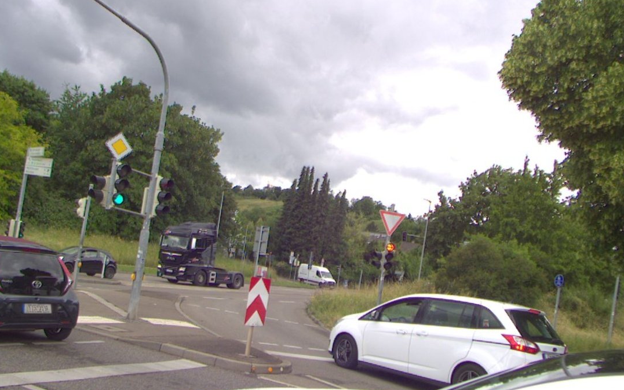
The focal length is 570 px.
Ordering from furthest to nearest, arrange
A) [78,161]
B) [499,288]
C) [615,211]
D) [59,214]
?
1. [78,161]
2. [59,214]
3. [499,288]
4. [615,211]

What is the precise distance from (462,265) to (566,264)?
8.29 m

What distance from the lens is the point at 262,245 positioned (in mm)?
58778

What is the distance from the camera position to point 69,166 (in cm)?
5528

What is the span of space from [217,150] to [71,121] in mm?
16175

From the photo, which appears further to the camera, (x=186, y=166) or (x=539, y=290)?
(x=186, y=166)

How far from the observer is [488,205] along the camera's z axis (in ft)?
143

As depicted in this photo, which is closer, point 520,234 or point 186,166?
point 520,234

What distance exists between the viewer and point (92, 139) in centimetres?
5770

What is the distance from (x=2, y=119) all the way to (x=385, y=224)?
43.3m

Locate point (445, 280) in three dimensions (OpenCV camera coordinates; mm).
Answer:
(6221, 3844, 26641)

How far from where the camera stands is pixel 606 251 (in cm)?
1240

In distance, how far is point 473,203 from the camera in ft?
148

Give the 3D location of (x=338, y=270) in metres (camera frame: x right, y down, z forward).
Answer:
(3.61, 10.19, 78.73)

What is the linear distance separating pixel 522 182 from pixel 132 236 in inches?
1439

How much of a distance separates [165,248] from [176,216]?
91.1 feet

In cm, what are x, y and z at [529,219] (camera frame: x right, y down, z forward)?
(1273, 144, 3405)

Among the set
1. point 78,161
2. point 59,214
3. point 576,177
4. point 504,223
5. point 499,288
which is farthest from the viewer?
point 78,161

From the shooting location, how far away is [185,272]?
33236 millimetres

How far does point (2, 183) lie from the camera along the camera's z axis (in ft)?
152

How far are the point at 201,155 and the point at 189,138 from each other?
6.99ft

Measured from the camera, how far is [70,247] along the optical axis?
4487 cm

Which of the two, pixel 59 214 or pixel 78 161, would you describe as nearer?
pixel 59 214
